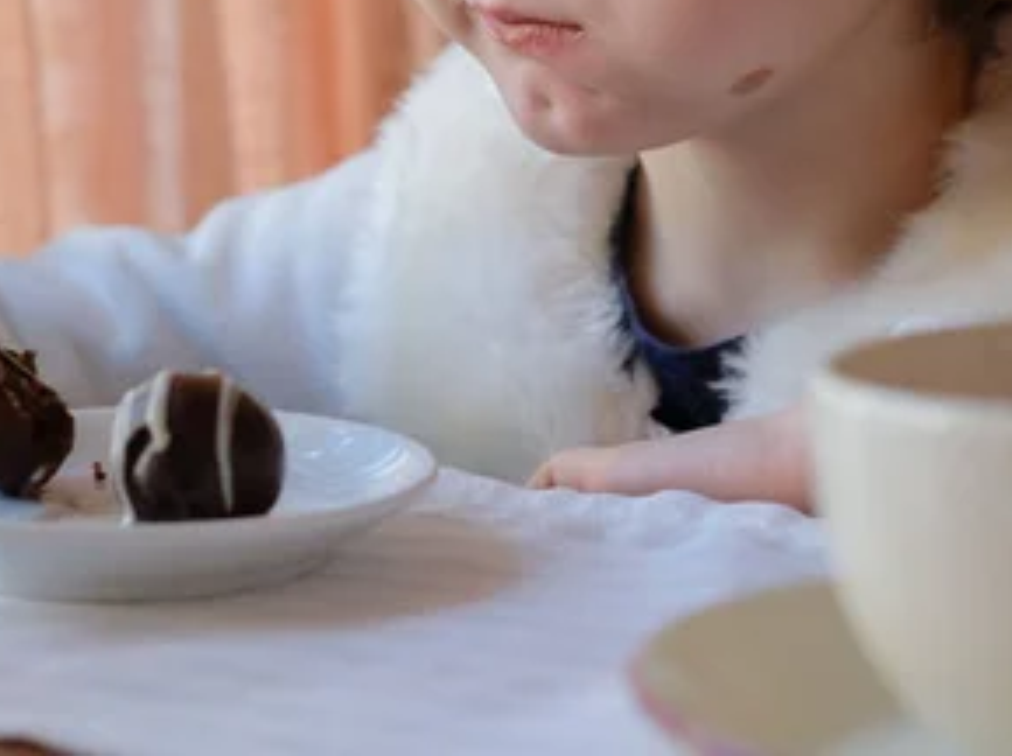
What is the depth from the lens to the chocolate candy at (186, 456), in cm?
66.7
